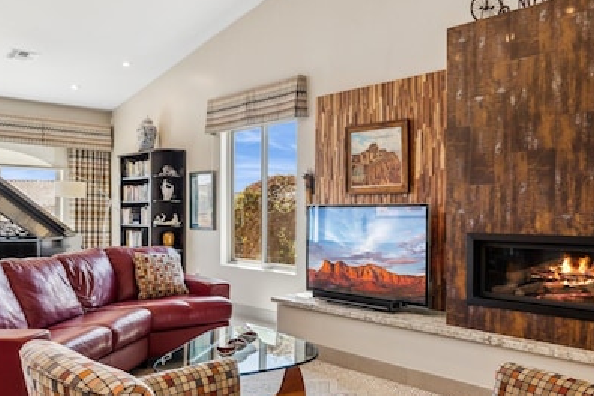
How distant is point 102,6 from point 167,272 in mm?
2815

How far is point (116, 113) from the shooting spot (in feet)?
28.9

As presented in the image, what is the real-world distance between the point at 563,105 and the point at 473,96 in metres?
0.60

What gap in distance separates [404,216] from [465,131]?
859 millimetres

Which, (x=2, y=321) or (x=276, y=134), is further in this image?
(x=276, y=134)

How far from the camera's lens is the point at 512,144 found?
3229mm

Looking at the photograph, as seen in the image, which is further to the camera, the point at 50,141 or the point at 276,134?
the point at 50,141

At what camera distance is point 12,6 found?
557 cm

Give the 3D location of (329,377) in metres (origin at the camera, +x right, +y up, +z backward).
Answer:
(0.24, -1.32, -3.89)

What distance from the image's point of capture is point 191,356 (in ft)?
9.74

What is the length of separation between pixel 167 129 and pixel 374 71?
3.74m

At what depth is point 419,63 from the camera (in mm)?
4348

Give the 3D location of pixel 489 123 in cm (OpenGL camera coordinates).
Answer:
(121, 47, -336)

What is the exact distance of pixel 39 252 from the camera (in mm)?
6199

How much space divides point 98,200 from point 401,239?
606cm

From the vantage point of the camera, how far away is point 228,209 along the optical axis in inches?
261

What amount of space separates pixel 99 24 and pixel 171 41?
878 mm

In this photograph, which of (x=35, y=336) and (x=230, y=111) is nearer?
(x=35, y=336)

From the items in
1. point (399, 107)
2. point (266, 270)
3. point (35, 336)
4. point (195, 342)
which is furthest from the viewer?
point (266, 270)

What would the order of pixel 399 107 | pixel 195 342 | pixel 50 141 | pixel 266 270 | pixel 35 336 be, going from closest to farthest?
pixel 35 336
pixel 195 342
pixel 399 107
pixel 266 270
pixel 50 141

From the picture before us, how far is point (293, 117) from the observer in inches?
216

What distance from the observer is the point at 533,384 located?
195 cm

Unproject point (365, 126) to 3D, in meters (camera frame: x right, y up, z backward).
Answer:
(0.59, 0.61, -4.67)
